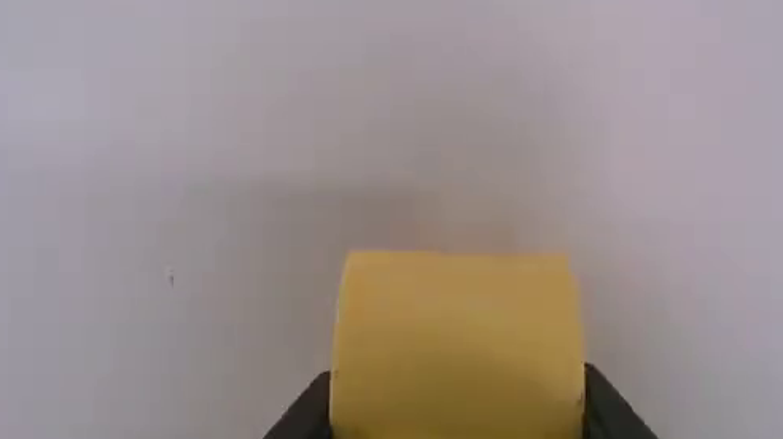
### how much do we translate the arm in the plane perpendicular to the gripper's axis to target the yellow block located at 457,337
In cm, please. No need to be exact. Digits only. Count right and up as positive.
+0, +2

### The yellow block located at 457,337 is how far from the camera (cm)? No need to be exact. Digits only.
8

